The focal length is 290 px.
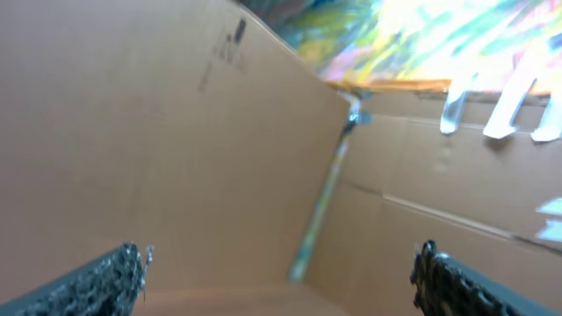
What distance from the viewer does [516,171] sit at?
2.398 ft

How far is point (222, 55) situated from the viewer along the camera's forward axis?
0.66m

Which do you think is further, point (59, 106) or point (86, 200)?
point (86, 200)

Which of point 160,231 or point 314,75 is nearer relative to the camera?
point 160,231

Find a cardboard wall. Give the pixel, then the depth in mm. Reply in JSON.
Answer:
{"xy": [132, 132], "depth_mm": 573}

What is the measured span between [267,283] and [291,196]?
309mm

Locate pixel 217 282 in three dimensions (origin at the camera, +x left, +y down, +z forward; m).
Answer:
(0.184, 0.354, 0.812)

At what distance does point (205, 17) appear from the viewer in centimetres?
61.3

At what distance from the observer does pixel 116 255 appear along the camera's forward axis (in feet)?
0.27

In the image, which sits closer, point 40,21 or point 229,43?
point 40,21

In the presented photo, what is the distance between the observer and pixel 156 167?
2.035 feet

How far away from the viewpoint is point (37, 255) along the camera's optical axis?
0.52 meters

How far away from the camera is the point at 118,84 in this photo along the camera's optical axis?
53.9cm

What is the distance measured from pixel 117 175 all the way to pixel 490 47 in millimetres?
1051

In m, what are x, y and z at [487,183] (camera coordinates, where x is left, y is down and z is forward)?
(-0.558, 0.069, 0.766)

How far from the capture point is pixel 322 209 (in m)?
1.06

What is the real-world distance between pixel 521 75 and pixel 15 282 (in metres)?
1.24

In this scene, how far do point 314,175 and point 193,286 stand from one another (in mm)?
510
